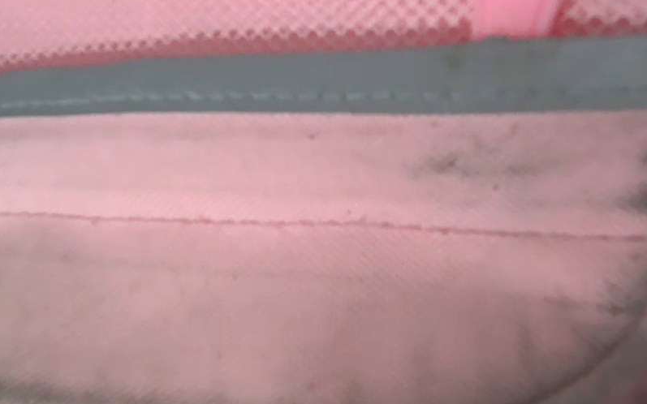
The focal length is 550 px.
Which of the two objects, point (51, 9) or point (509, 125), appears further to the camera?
point (51, 9)

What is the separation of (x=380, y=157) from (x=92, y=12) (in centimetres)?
7.0

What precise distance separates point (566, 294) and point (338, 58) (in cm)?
5.3

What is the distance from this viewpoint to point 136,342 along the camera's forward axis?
0.378 feet

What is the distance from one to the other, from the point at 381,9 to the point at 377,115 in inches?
0.65

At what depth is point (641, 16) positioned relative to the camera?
7.3cm

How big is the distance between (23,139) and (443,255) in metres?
0.095

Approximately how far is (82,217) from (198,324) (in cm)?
3.6

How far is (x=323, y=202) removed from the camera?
0.100 m

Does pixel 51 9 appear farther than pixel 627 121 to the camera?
Yes

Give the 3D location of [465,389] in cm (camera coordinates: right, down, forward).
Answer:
(2.5, 3.0, 9.3)

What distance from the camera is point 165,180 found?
11.3 centimetres

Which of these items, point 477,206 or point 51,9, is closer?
point 477,206

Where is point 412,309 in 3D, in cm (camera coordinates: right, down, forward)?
(1.6, 1.8, 9.8)

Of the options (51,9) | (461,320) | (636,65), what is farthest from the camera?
(51,9)

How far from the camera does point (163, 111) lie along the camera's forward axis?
0.109 m

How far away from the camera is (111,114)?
11.6 cm

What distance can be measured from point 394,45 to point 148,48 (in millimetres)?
52

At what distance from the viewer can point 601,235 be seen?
0.082m

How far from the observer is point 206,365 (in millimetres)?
109

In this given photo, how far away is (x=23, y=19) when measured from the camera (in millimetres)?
128

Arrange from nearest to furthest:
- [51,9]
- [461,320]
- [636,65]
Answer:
[636,65], [461,320], [51,9]

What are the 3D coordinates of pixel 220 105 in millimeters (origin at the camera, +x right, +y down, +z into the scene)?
(-18, -17, 102)
